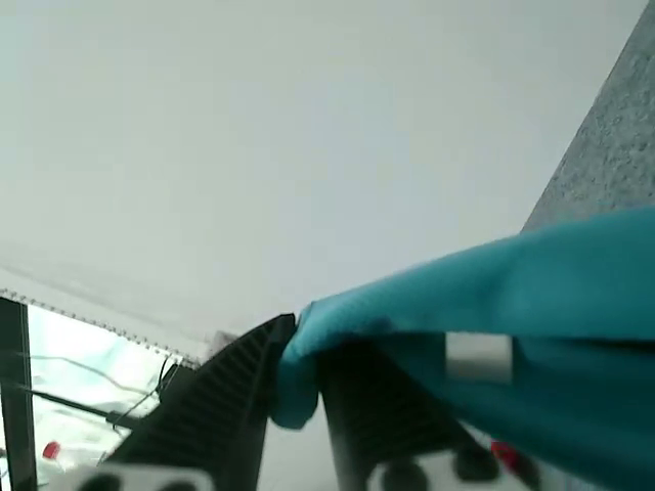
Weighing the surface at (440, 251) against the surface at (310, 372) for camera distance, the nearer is the surface at (310, 372).
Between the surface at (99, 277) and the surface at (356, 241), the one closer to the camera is the surface at (356, 241).
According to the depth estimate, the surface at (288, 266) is 513 mm from the camera.
